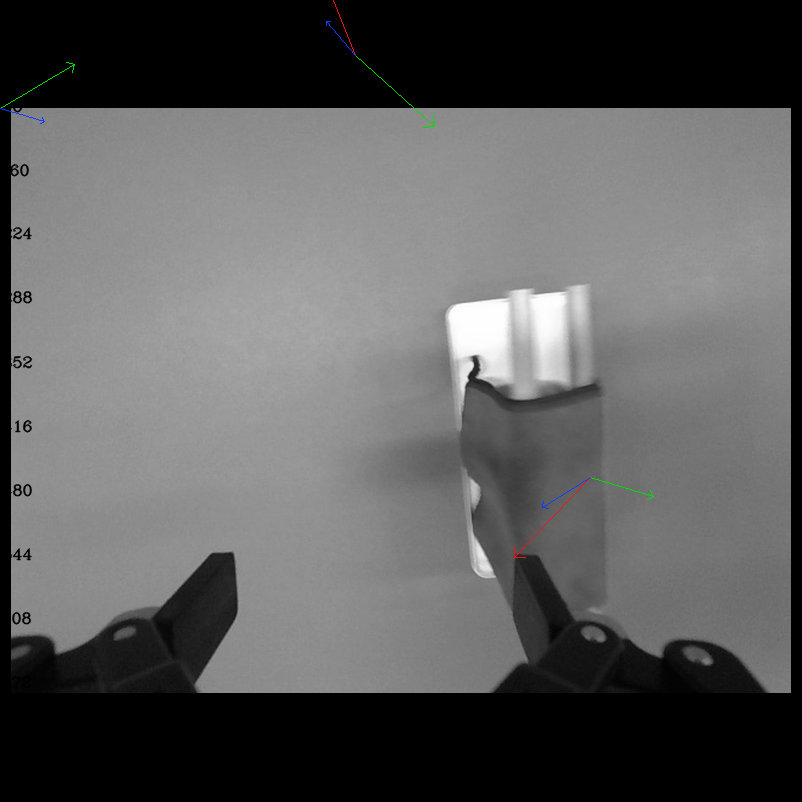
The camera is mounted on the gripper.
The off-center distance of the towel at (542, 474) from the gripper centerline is 9.4 centimeters right.
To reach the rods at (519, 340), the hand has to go right.
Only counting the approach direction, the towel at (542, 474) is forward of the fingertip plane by 12.5 centimeters.
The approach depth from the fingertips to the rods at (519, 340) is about 11.3 centimeters.
